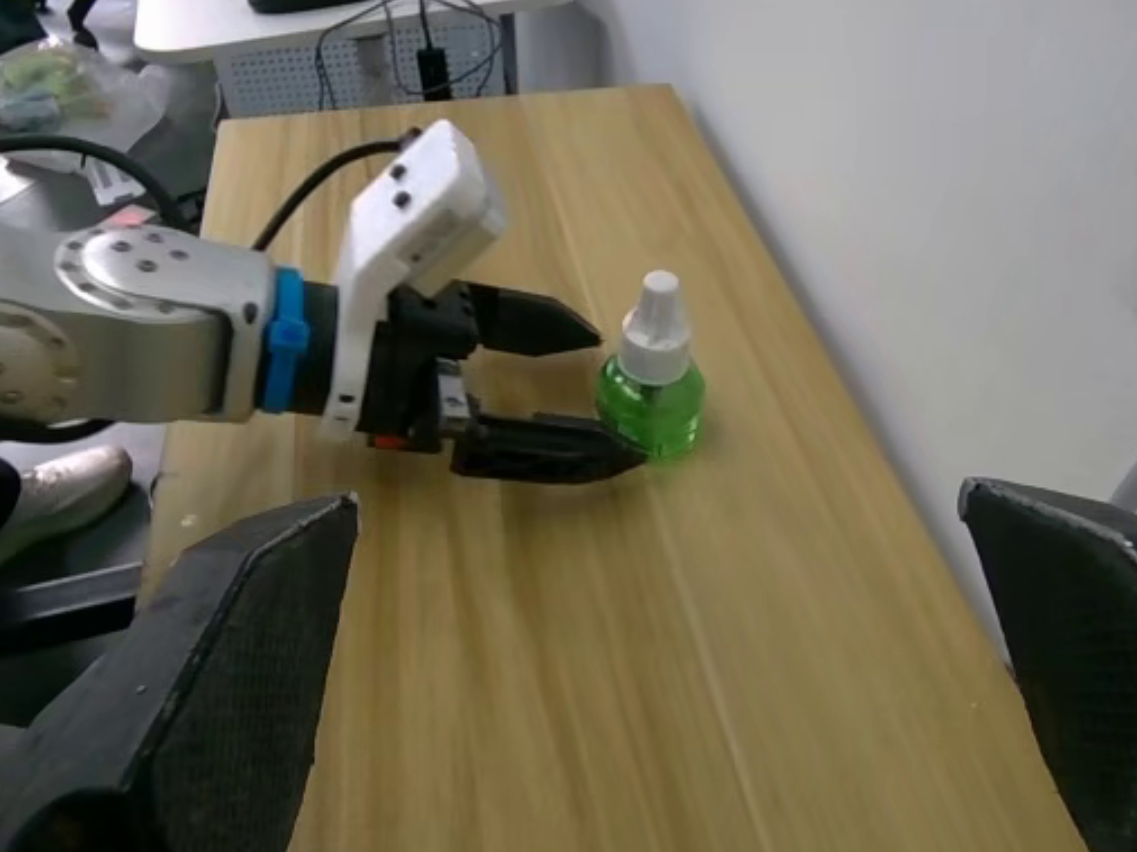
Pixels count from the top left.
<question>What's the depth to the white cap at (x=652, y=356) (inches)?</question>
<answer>That's 13.9 inches.</answer>
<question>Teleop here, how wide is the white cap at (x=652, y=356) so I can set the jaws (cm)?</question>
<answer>I'd estimate 2.6 centimeters.</answer>
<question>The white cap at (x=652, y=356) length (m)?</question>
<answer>It's 0.045 meters long.</answer>
